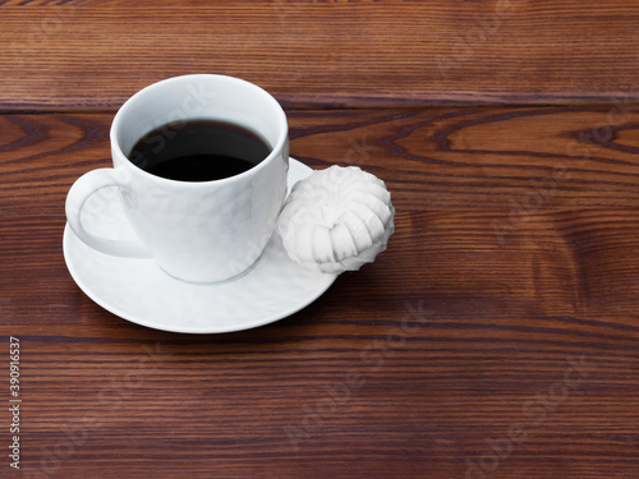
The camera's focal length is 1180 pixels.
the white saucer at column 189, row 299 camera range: 60.9cm
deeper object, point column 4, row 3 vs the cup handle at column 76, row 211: point column 4, row 3
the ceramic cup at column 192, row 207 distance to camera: 57.0cm
